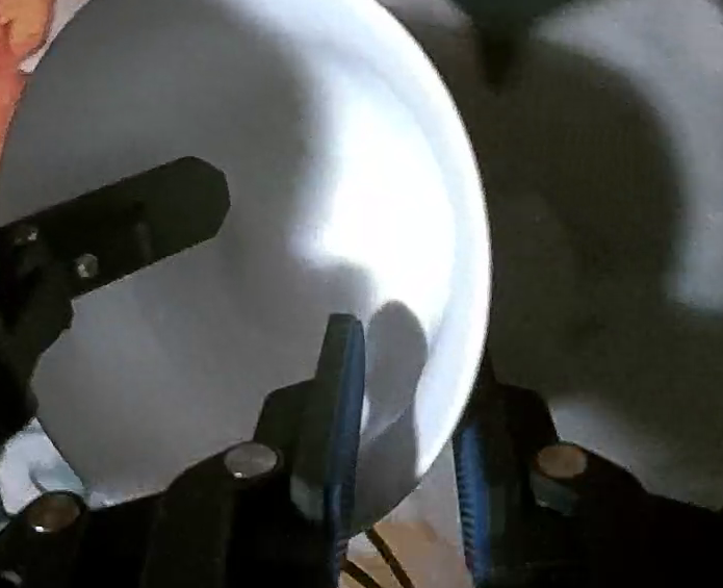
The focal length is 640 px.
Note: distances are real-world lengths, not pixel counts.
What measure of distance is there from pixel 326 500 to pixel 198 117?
0.10 metres

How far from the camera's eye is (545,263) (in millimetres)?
182

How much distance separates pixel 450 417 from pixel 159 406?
77mm

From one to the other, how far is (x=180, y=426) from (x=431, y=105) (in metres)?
0.09

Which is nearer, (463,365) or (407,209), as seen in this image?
(463,365)

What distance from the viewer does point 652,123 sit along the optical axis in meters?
0.17

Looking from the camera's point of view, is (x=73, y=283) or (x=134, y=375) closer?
(x=73, y=283)

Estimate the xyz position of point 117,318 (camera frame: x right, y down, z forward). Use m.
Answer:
(-0.057, 0.007, 0.143)

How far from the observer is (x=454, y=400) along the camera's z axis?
0.09 m

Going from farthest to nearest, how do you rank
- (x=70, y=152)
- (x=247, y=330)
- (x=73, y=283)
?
(x=247, y=330) > (x=70, y=152) > (x=73, y=283)

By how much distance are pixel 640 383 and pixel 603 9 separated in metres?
0.11

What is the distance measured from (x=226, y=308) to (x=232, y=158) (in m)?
0.04

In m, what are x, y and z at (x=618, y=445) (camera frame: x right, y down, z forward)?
(0.074, 0.047, 0.175)

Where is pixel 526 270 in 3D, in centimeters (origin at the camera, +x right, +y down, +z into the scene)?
(4.8, -0.6, 18.4)

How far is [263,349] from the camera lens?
0.15 metres

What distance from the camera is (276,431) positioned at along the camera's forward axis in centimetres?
9.3

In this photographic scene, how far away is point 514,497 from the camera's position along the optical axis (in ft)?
0.26

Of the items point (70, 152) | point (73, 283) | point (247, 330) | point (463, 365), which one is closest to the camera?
point (463, 365)

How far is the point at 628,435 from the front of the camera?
6.84 inches

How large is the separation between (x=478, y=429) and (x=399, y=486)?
16 mm

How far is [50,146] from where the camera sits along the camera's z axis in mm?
128

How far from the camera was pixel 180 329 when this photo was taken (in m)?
0.15
